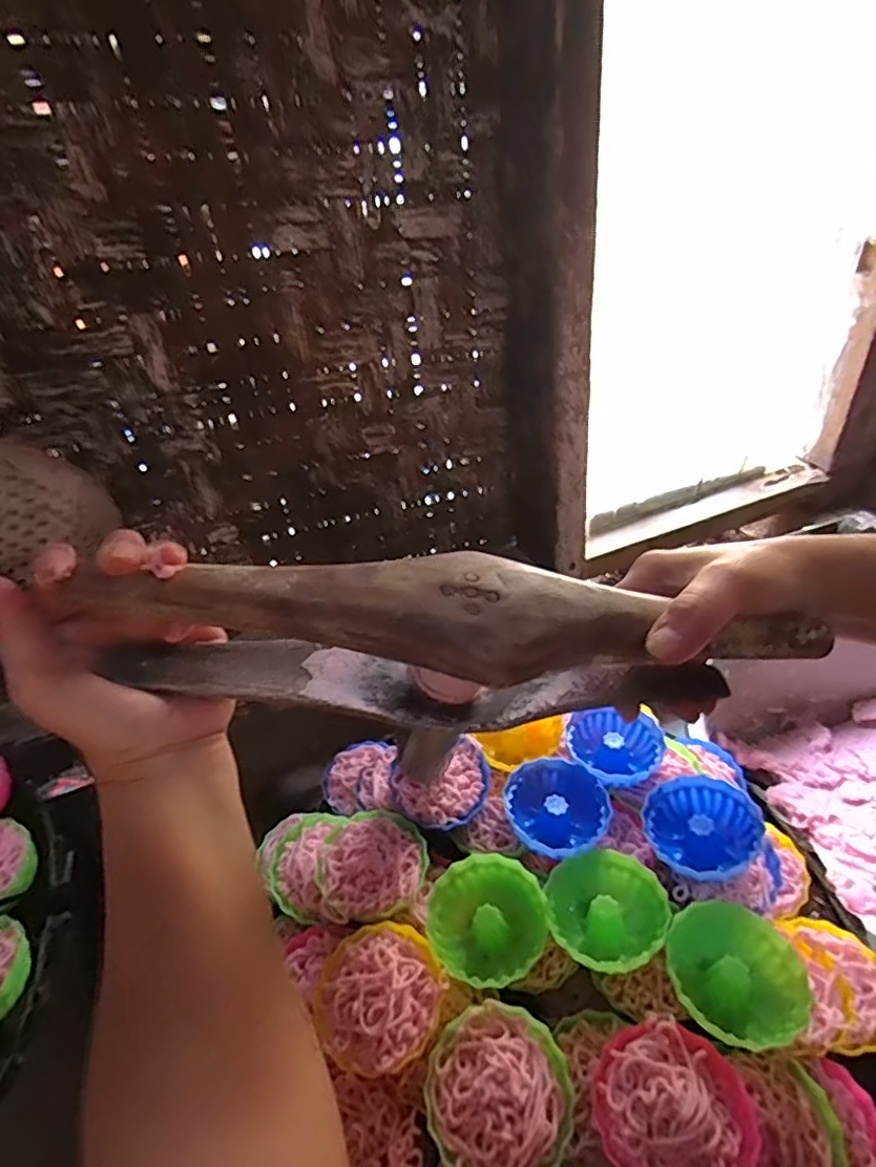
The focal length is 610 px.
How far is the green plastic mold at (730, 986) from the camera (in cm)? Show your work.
Edges: (739, 904), (739, 1048)
Actual size ~ 6.9 cm
Apparent size = 1048 - 904 = 144 px
Distance from the camera = focal length * actual size / apparent size = 610 * 6.9 / 144 = 29.2 cm
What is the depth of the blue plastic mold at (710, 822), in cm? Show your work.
Edges: (643, 827), (765, 827)
Actual size ~ 7.0 cm
Apparent size = 765 - 643 = 122 px
Distance from the camera = focal length * actual size / apparent size = 610 * 7.0 / 122 = 35.0 cm
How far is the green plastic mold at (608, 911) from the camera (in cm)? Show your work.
Edges: (547, 911), (672, 911)
Actual size ~ 6.5 cm
Apparent size = 672 - 547 = 125 px
Distance from the camera = focal length * actual size / apparent size = 610 * 6.5 / 125 = 31.7 cm
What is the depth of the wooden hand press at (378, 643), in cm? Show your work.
Edges: (108, 648), (831, 648)
Actual size ~ 33.1 cm
Apparent size = 831 - 108 = 723 px
Distance from the camera = focal length * actual size / apparent size = 610 * 33.1 / 723 = 27.9 cm
